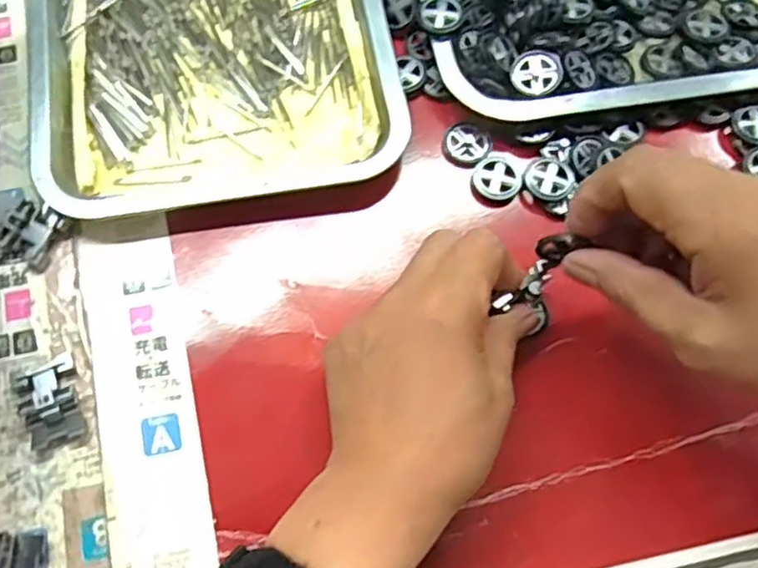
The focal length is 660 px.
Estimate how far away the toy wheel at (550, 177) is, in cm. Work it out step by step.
Endpoints: (523, 180), (576, 180)
Actual size ~ 3.0 cm
Size in the image = 576 - 523 = 53 px
Distance = focal length * actual size / size in the image = 660 * 3.0 / 53 = 37.4 cm
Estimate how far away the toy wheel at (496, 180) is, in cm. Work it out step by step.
Endpoints: (470, 180), (522, 180)
Actual size ~ 3.0 cm
Size in the image = 522 - 470 = 52 px
Distance = focal length * actual size / size in the image = 660 * 3.0 / 52 = 38.1 cm
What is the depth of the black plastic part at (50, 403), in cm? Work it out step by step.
Endpoints: (39, 367), (67, 442)
Actual size ~ 4.1 cm
Size in the image = sqrt((67 - 39)**2 + (442 - 367)**2) = 80 px
Distance = focal length * actual size / size in the image = 660 * 4.1 / 80 = 33.8 cm
